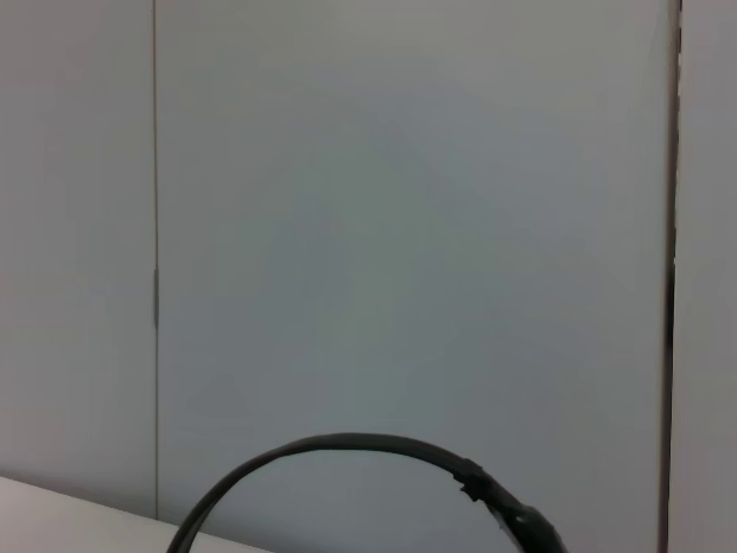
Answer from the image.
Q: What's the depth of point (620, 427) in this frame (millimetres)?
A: 390 millimetres
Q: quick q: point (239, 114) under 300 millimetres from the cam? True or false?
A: false
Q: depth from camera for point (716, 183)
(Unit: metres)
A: 0.354 metres
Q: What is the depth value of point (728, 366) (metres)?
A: 0.353 metres
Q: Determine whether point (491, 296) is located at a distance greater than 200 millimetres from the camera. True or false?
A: true
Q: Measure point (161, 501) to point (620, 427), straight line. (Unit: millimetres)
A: 381 millimetres
